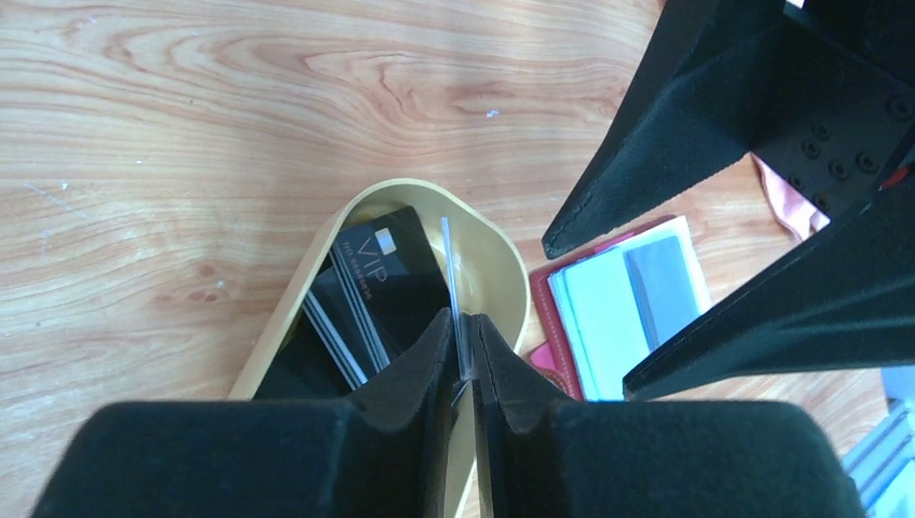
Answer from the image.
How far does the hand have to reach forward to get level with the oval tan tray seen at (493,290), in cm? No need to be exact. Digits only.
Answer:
6
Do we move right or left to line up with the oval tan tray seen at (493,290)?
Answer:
right
